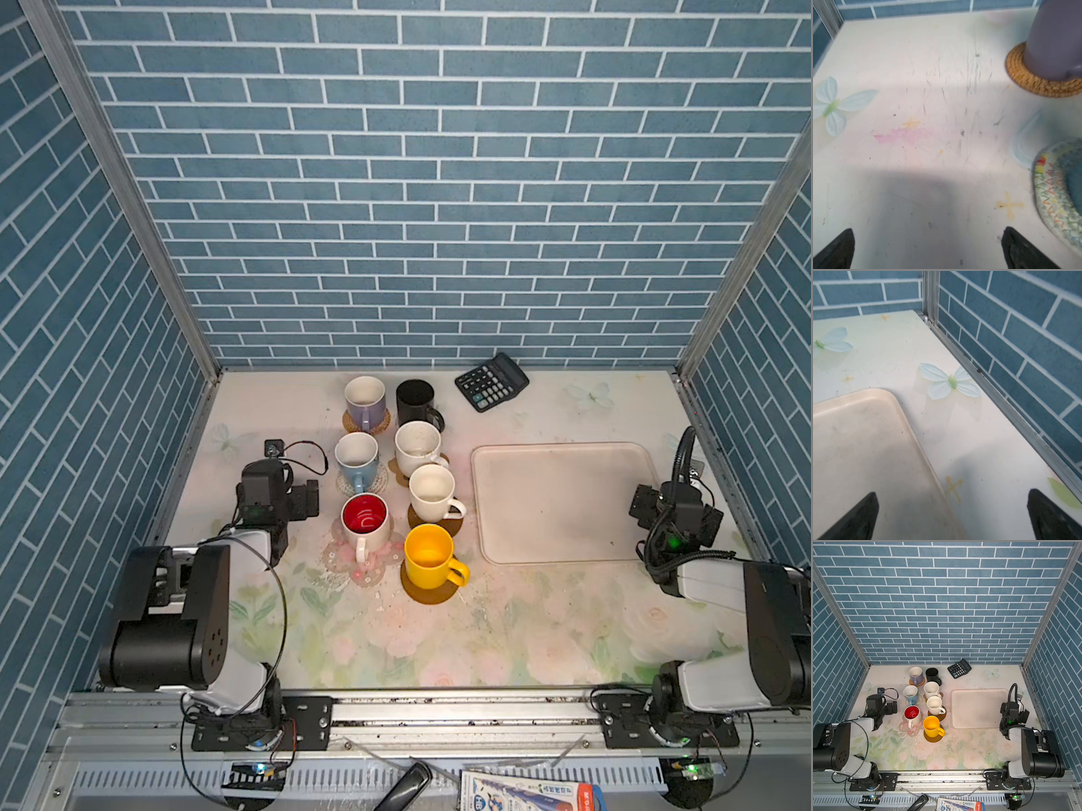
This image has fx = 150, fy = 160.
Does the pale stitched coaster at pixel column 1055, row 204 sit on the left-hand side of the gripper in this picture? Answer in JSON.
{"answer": false}
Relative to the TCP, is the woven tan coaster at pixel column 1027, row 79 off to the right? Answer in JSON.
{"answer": true}
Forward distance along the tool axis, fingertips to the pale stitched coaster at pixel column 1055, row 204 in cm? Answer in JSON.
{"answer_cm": 3.8}
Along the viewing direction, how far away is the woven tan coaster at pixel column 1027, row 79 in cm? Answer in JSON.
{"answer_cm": 20.3}
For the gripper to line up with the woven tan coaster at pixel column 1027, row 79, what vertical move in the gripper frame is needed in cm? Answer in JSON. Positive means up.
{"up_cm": 7.2}
